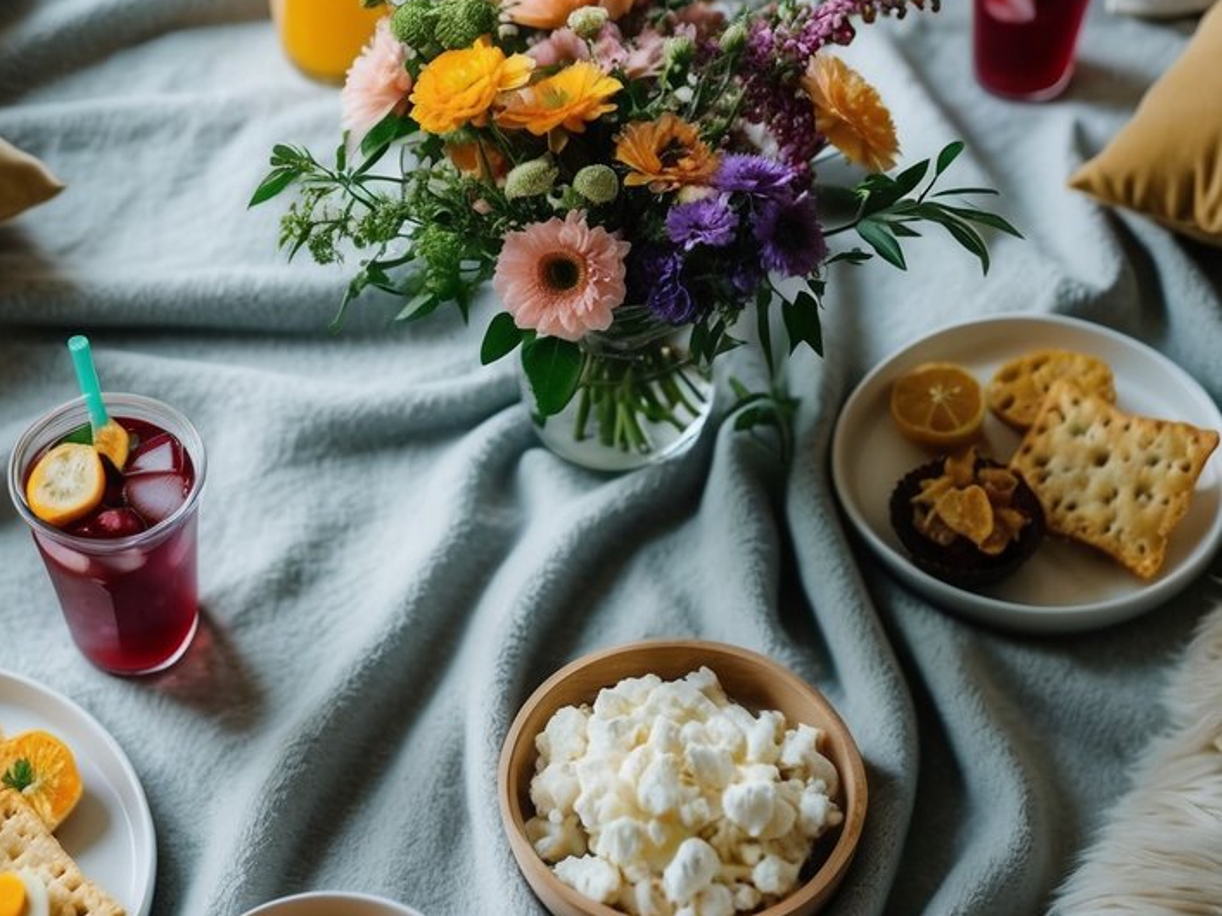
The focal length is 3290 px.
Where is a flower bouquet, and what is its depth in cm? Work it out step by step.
Position in the image: (619, 170)
Edge pixels: (279, 144), (1005, 227)
Span in the image = sqrt((1005 - 279)**2 + (227 - 144)**2) = 731 px
Actual span ~ 33.7 cm
Depth = focal length * actual span / span in the image = 3290 * 33.7 / 731 = 151.7 cm
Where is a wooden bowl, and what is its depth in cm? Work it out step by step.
Position in the image: (742, 688)
Edge pixels: (507, 738), (851, 858)
Span in the image = sqrt((851 - 507)**2 + (858 - 738)**2) = 364 px
Actual span ~ 17.1 cm
Depth = focal length * actual span / span in the image = 3290 * 17.1 / 364 = 154.6 cm
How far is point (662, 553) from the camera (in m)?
1.695
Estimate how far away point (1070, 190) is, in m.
1.831
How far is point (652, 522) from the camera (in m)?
1.709
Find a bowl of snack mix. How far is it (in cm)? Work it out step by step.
Position in the image: (683, 802)
Edge pixels: (498, 776), (859, 823)
Span in the image = sqrt((859 - 498)**2 + (823 - 776)**2) = 364 px
Actual span ~ 16.9 cm
Depth = focal length * actual span / span in the image = 3290 * 16.9 / 364 = 152.7 cm
